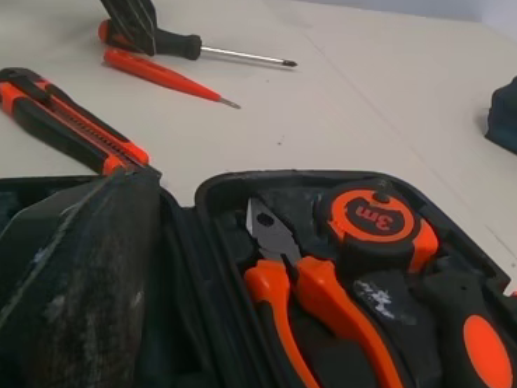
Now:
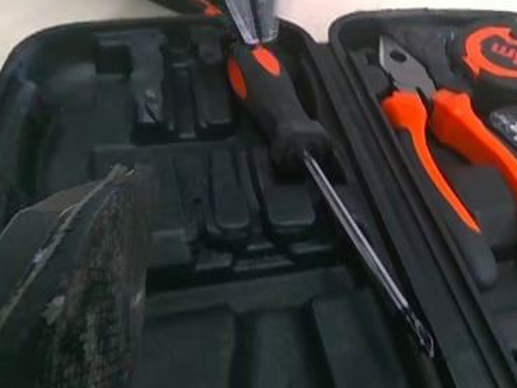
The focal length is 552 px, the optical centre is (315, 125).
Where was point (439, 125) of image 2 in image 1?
[304, 296]
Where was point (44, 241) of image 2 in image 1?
on the gripper
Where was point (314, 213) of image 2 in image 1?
out of view
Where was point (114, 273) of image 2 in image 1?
on the gripper
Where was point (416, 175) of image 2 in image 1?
[273, 358]
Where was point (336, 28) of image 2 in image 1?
[204, 191]
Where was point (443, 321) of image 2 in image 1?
out of view
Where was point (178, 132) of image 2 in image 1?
hidden
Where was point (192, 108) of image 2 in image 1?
hidden
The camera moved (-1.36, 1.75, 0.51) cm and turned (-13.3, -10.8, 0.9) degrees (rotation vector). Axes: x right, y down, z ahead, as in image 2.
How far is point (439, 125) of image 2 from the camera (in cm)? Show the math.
Match in image 1: (304, 296)
Lens distortion: small
Corrected for the turn = (304, 296) rotated by (13.3, 10.8, -0.9) degrees = (409, 163)
Shift in y = 163 - 125 = 38 px
Pixels from centre = 163 - 125 = 38 px
Depth = (focal length · move down - pixels from centre · move ahead) / shift = (552 · 1.75 - 38 · 0.51) / 38 = (966 - 19.38) / 38 = 946.62 / 38 = 24.9 cm
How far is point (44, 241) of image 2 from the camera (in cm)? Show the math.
Match in image 1: it moves with the camera, so can't triangulate
Estimated depth ≈ 6.6 cm
